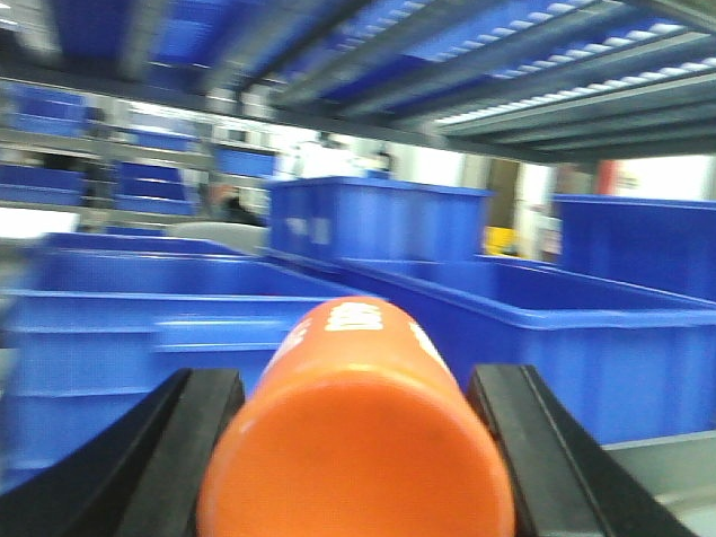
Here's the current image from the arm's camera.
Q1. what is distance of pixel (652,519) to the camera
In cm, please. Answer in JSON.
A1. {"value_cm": 7.7}

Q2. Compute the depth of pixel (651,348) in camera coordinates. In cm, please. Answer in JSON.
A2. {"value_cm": 62.7}

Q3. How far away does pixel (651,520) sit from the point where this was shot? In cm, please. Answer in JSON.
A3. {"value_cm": 7.6}

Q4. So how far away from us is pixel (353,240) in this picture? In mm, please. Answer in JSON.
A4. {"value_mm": 1009}

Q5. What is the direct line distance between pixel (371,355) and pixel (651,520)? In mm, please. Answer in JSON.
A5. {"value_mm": 46}

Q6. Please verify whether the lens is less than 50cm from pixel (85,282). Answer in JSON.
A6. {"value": false}

